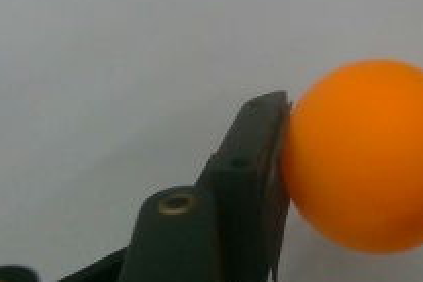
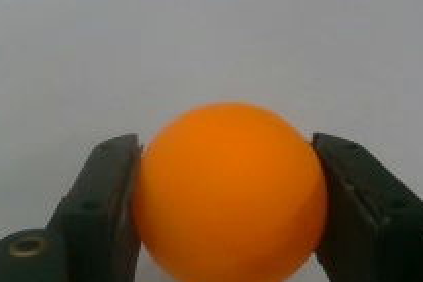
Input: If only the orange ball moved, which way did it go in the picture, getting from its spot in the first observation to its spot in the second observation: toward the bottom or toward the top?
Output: toward the bottom
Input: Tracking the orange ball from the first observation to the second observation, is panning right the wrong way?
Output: yes
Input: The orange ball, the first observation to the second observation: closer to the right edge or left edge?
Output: left edge
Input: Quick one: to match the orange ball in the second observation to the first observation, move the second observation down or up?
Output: up
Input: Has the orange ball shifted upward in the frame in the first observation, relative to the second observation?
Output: yes
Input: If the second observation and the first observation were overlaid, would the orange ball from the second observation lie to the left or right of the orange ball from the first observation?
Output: left
